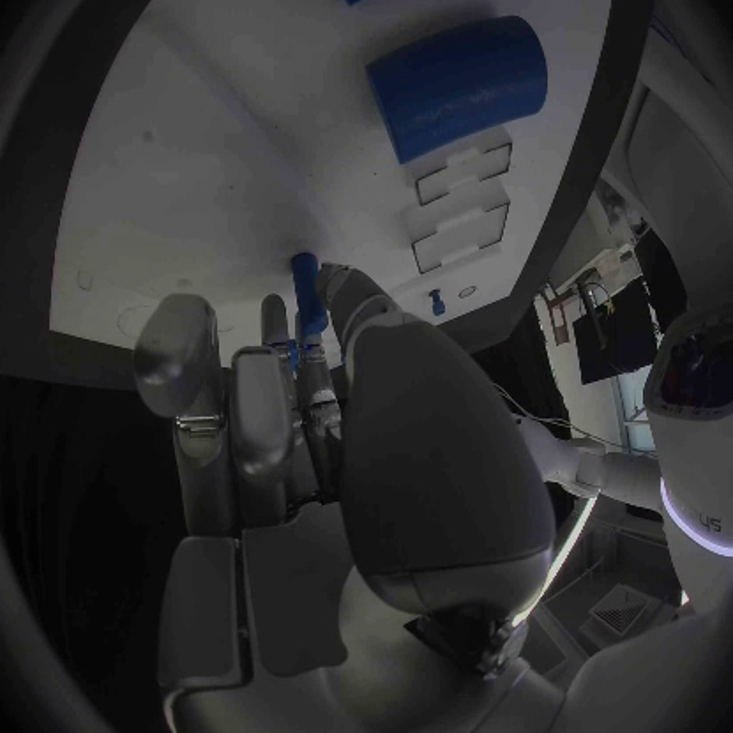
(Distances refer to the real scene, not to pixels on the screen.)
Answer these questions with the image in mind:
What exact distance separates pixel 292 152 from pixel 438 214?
8.6 centimetres

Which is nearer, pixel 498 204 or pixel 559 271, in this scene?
pixel 498 204

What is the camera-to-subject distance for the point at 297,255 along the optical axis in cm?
13.0

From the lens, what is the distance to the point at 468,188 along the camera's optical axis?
112 mm

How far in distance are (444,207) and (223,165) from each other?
0.11 meters

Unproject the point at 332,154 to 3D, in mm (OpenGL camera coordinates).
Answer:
(-15, 75, -88)

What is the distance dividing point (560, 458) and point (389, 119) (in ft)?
2.00

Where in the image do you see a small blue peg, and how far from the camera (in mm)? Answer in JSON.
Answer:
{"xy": [308, 272], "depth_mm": 129}

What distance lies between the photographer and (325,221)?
0.393 feet

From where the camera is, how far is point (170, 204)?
7.1 centimetres

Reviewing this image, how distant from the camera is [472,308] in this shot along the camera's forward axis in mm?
324

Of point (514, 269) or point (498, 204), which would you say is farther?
point (514, 269)

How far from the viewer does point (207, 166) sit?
6.7 centimetres

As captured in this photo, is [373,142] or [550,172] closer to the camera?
[373,142]

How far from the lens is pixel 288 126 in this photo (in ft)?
0.23

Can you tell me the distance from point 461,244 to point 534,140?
75 mm

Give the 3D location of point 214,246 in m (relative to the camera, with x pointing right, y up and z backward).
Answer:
(-0.079, 0.050, -0.102)

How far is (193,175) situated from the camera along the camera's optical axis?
0.07 metres
